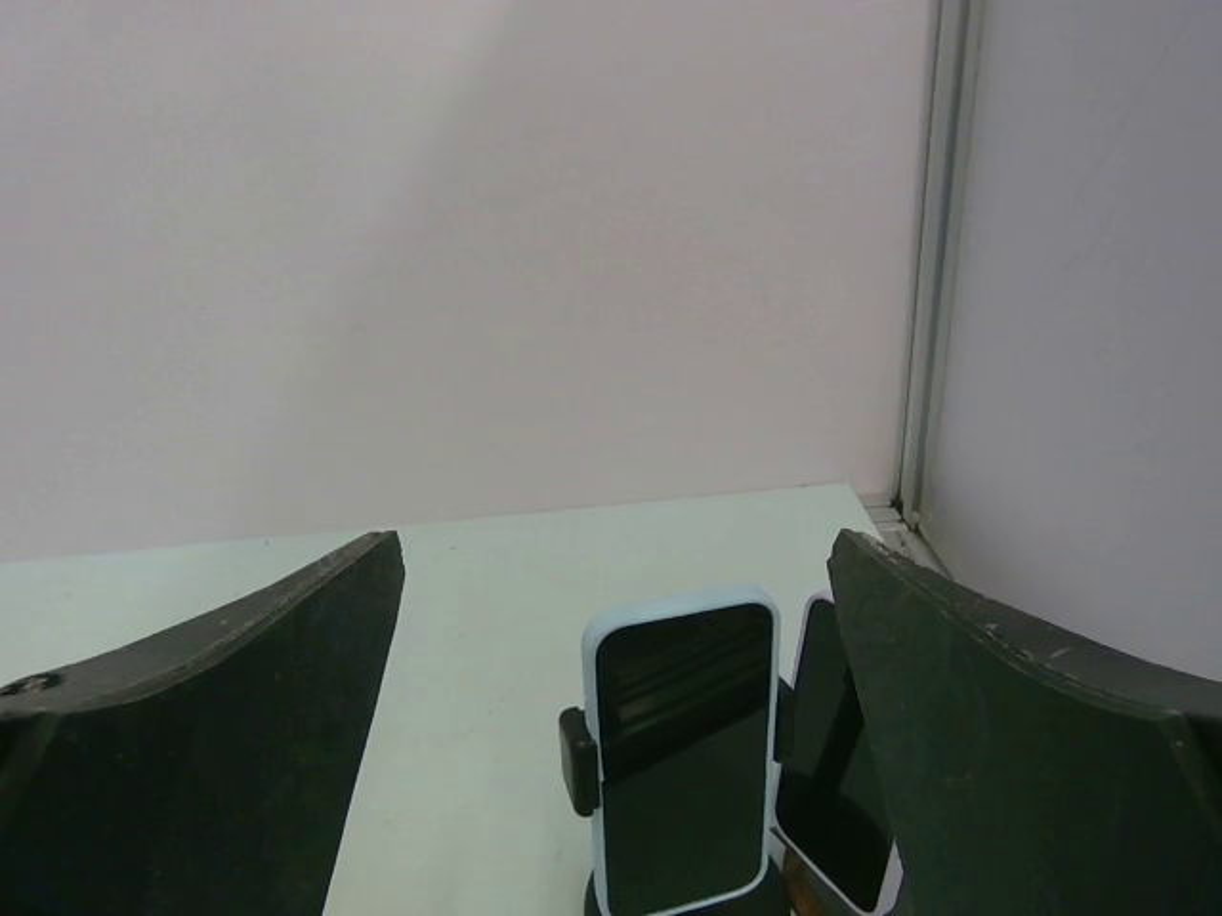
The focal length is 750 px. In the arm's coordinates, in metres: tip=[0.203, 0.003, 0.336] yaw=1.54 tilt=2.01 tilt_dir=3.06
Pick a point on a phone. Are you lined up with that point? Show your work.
Phone: pixel (680, 668)
Spot straight below the gripper: below the image
Error right in the image ≈ 0.013 m
Error up in the image ≈ 0.078 m
Image right, in the arm's axes = (cos(yaw), sin(yaw)) = (cos(1.54), sin(1.54)) = (0.031, 1.000)
Image up, in the arm's axes = (-sin(yaw), cos(yaw)) = (-1.000, 0.031)
Move = error right · image right + error up · image up = 0.013 · (0.031, 1.000) + 0.078 · (-1.000, 0.031) = (-0.078, 0.015) m
Goal = tip + move = (0.203, 0.003) + (-0.078, 0.015) = (0.125, 0.018) m
Distance to move = √((-0.078)² + 0.015²) = 0.079 m
Lined up (within 0.02 m)? 0.079 ≥ 0.02, so no
